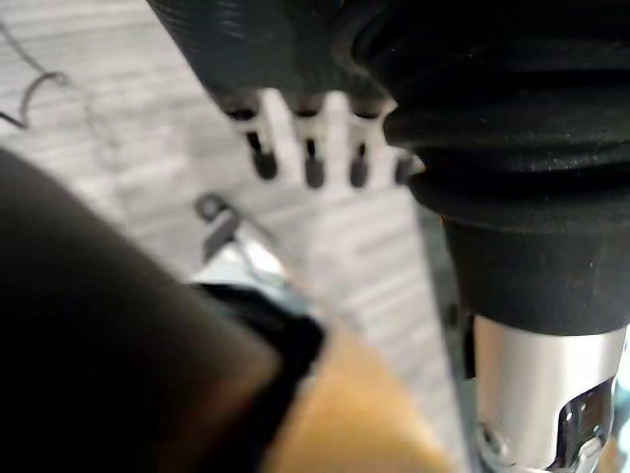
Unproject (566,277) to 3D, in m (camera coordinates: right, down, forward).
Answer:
(0.055, 0.007, 0.068)

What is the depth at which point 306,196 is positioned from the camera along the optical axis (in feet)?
2.02

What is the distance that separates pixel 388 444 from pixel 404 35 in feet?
0.39

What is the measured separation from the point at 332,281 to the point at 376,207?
19.8cm

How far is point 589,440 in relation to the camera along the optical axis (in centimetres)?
9.6

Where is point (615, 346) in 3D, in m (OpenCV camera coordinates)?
(0.077, 0.026, 0.079)

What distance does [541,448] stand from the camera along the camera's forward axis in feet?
0.31

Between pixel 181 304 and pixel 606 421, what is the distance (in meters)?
0.14

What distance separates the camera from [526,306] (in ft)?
0.25

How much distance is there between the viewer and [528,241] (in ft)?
0.22

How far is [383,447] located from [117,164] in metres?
0.56

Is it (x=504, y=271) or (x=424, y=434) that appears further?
(x=424, y=434)

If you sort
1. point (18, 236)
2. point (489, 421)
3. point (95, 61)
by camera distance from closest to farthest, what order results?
point (18, 236), point (489, 421), point (95, 61)

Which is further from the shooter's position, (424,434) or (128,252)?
(424,434)

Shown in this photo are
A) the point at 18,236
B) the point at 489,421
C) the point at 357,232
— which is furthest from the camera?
the point at 357,232

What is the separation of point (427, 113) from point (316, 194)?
1.858 feet

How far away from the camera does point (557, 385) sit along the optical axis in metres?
0.08

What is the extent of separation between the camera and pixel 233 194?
55.8cm

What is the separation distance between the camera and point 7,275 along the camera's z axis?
5.7cm

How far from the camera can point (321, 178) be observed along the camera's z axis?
8.42 inches

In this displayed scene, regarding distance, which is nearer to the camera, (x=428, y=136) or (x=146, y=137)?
(x=428, y=136)

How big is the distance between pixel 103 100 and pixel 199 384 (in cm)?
57.5

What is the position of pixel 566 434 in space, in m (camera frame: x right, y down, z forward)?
(0.075, 0.058, 0.092)
